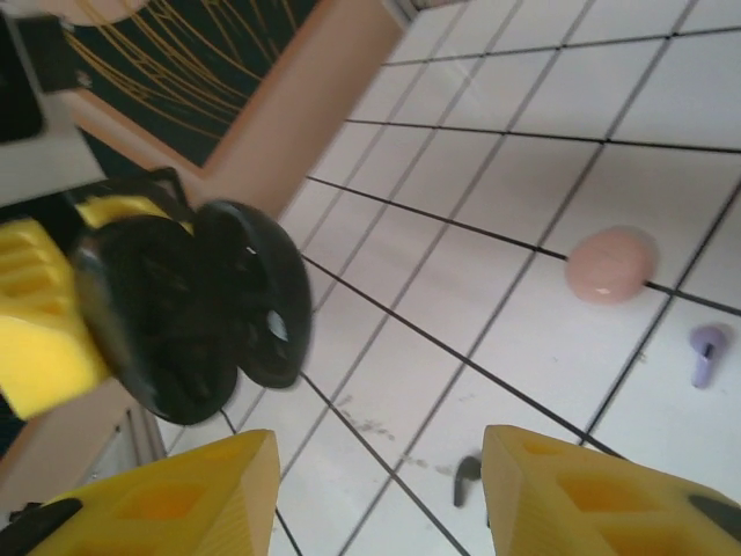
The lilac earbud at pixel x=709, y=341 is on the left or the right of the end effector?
In this image, the lilac earbud at pixel x=709, y=341 sits on the gripper's right.

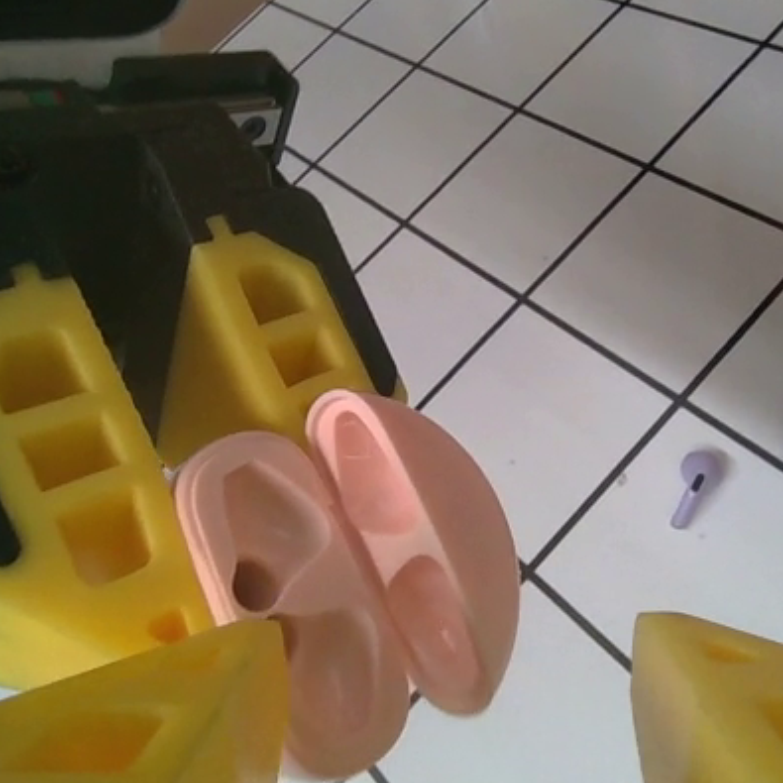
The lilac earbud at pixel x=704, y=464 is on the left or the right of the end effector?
In this image, the lilac earbud at pixel x=704, y=464 sits on the gripper's right.

